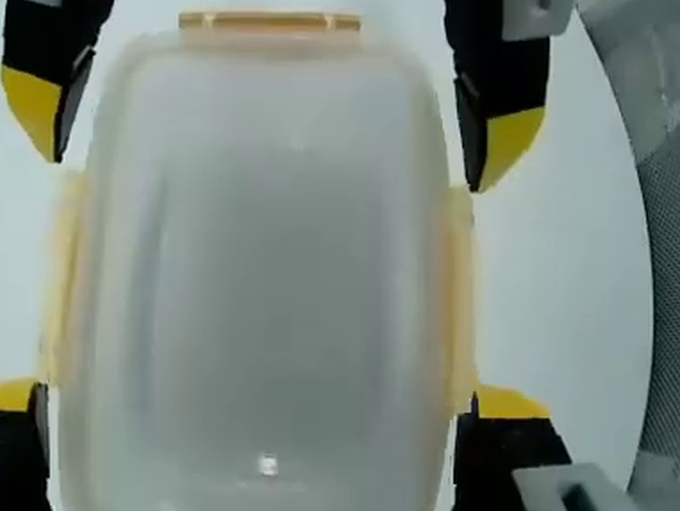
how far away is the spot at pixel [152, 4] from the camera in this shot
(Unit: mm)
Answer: Close to 175 mm.
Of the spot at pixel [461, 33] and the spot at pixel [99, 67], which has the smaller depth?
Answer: Going with the spot at pixel [461, 33].
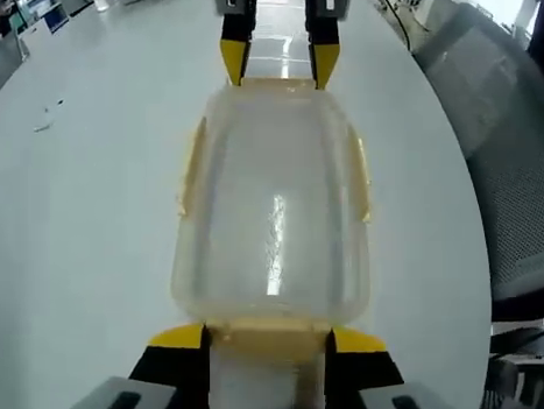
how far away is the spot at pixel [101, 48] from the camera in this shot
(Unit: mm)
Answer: Close to 338 mm.
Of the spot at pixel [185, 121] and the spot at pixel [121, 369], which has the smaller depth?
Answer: Going with the spot at pixel [121, 369].
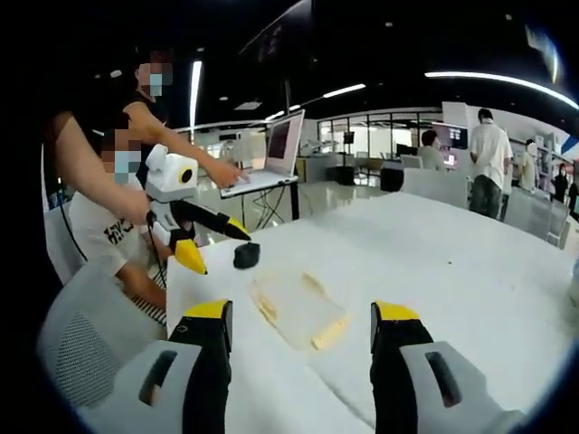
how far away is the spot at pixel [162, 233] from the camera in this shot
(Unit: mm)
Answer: Close to 196 mm.
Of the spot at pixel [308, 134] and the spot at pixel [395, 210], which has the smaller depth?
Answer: Going with the spot at pixel [395, 210].
